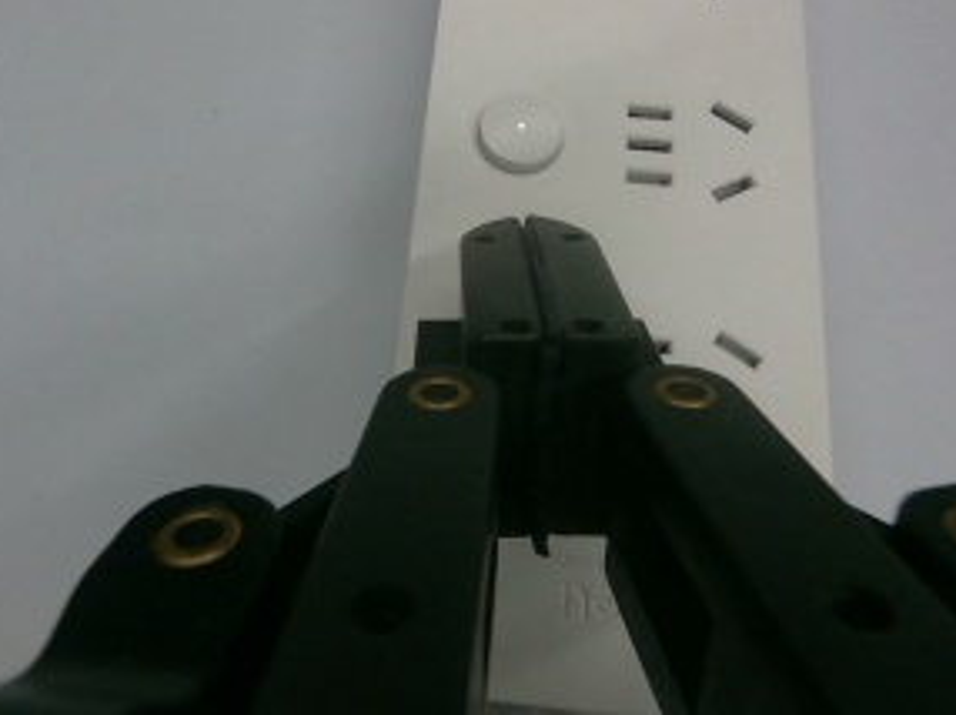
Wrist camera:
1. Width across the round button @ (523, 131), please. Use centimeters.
I'd put it at 1.5 centimeters.
